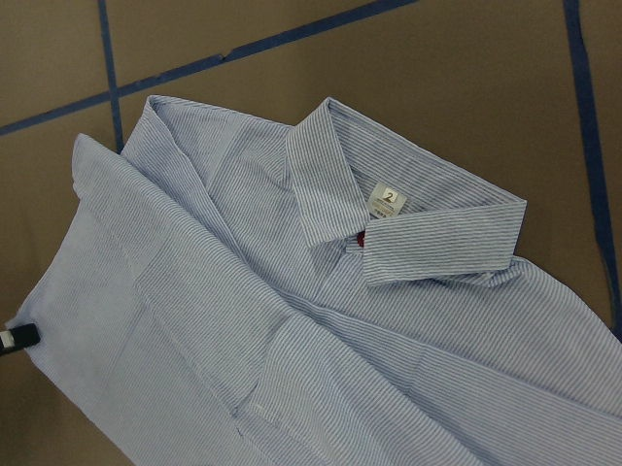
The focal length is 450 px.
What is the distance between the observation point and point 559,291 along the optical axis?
29.1 centimetres

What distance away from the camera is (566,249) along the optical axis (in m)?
0.30

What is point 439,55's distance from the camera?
321 mm

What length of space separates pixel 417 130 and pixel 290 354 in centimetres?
19.8

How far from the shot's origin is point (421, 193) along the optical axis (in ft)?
1.08

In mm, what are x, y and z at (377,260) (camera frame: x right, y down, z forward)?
(49, 22, 335)

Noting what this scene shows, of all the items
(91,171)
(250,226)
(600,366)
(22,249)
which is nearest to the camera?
(600,366)

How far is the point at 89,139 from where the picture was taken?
16.99 inches

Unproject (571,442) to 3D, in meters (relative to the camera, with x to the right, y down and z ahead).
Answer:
(0.169, 0.137, 0.291)

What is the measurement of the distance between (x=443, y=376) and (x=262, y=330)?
145 millimetres

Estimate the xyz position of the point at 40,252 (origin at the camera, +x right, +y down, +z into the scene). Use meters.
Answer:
(-0.290, 0.023, 0.478)

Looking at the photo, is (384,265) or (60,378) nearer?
(384,265)

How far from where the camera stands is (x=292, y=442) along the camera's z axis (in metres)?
0.36

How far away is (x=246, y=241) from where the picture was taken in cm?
38.5

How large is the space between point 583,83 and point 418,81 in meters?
0.11

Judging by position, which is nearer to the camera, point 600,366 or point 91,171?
point 600,366

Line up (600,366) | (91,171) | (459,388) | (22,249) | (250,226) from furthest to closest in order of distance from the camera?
(22,249)
(91,171)
(250,226)
(459,388)
(600,366)

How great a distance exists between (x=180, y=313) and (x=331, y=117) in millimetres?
220

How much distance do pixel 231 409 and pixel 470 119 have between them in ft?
0.97

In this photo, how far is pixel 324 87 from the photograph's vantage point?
1.160ft

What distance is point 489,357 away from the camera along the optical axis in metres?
0.31

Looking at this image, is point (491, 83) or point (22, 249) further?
point (22, 249)

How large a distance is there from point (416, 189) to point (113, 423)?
36.0 centimetres
